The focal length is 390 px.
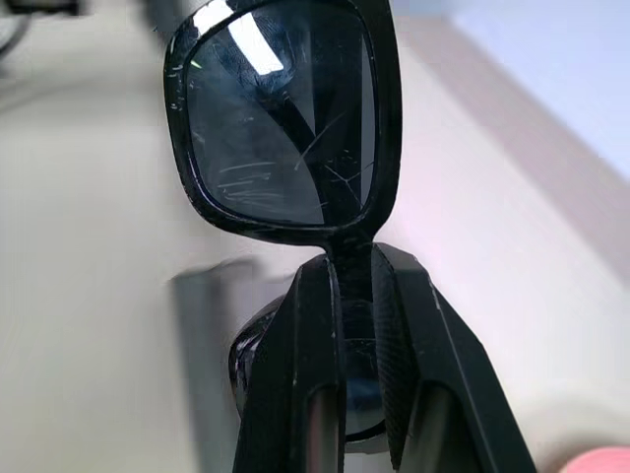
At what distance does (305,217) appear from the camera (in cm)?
10.7

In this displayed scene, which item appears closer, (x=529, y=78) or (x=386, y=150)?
(x=386, y=150)

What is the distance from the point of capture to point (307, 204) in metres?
0.11

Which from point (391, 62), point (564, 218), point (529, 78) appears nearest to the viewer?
point (391, 62)

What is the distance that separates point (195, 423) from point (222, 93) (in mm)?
184

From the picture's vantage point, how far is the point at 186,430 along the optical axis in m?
0.21

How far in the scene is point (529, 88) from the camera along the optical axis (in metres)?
0.62

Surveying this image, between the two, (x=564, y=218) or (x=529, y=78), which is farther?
(x=529, y=78)

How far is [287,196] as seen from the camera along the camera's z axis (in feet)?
0.35

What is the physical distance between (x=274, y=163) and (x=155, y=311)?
7.00 inches

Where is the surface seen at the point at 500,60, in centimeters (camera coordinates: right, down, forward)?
(32.3, -29.8, 64.9)

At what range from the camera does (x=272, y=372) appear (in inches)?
2.51

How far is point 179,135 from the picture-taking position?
105 mm

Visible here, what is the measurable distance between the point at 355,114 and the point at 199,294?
0.19 metres

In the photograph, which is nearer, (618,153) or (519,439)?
(519,439)

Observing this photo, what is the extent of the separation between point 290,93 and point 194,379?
0.18 meters

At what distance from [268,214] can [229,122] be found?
2.7 cm

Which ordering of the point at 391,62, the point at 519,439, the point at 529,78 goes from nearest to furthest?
the point at 519,439
the point at 391,62
the point at 529,78

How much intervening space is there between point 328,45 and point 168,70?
4.3cm

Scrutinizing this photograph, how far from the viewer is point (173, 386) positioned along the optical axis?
22.2 centimetres

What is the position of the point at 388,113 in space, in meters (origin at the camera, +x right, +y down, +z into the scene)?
(0.020, -0.031, 0.099)

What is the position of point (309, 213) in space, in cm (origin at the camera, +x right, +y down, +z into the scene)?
(0.0, -0.6, 10.6)

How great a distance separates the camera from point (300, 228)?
107mm
